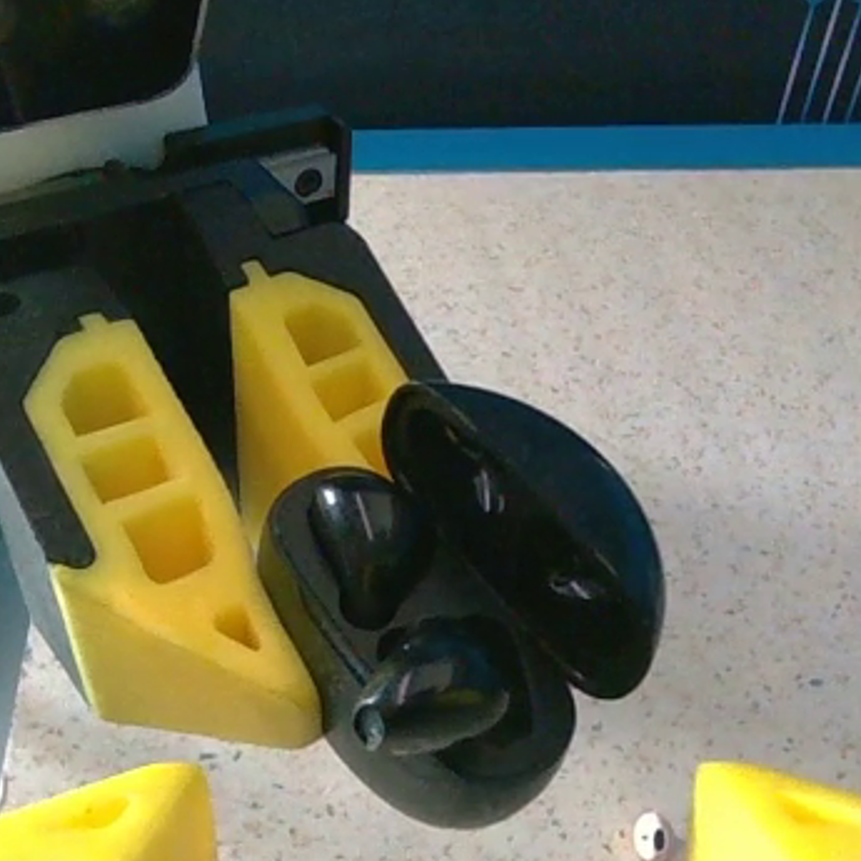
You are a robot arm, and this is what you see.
Hit the whitish earbud at column 657, row 839 from its right side, as seen in the image: would it move toward the picture's middle?
a) no
b) yes
b) yes

Were the wrist camera rolled upside down about its lens axis, would the whitish earbud at column 657, row 839 show up to the right or left of the black earbud at column 373, row 532?
a) right
b) left
b) left

With depth measured from the camera, does `depth(the whitish earbud at column 657, row 839) > depth(the black earbud at column 373, row 532)` hold?
a) yes
b) no
a) yes

For an observer way out past the black earbud at column 373, row 532 and the whitish earbud at column 657, row 839, facing the camera, which would be the background object, the whitish earbud at column 657, row 839 or the black earbud at column 373, row 532?
a) the black earbud
b) the whitish earbud
a) the black earbud

